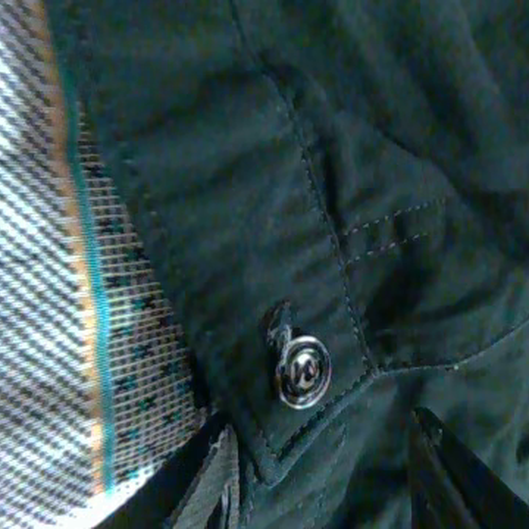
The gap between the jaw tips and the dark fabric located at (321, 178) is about 5.4 cm.
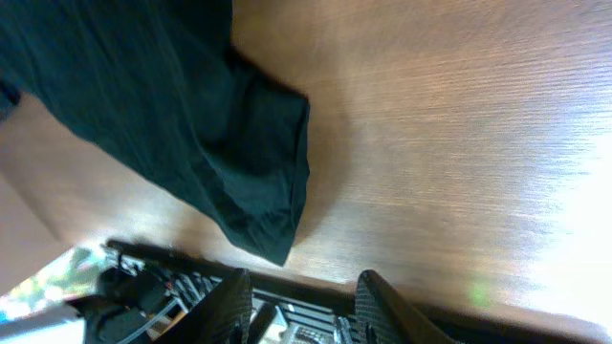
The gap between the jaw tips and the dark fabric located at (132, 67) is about 30.3 cm.
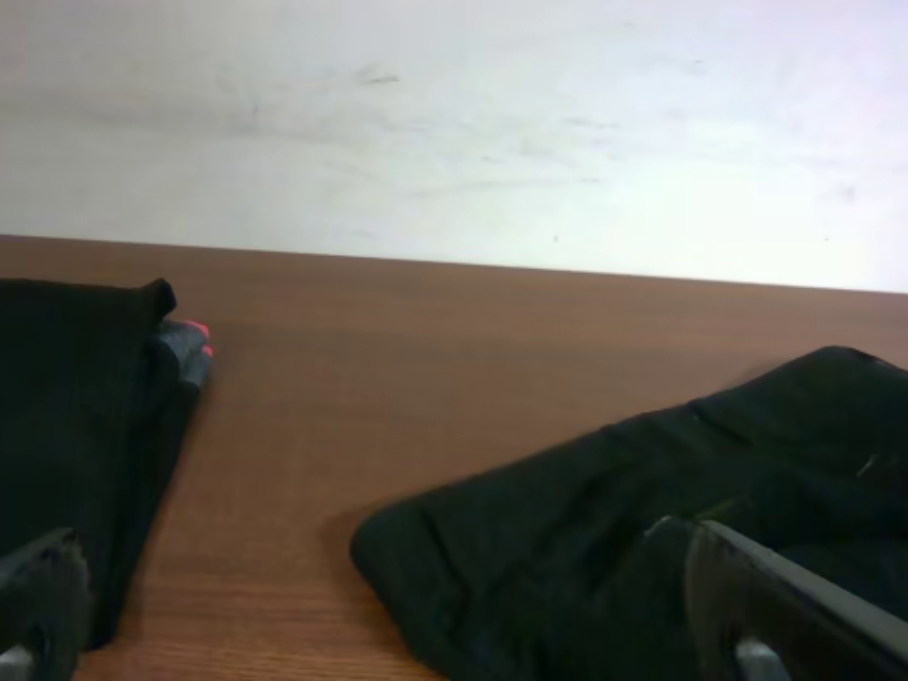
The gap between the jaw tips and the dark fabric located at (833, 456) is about 39.1 cm.
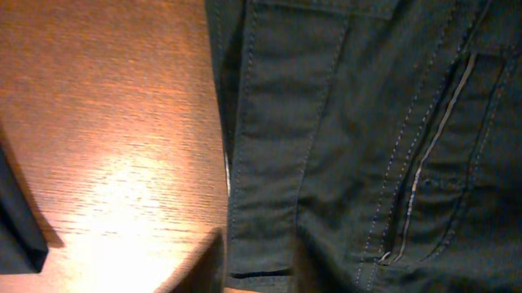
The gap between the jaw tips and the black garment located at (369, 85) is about 10.0 cm.
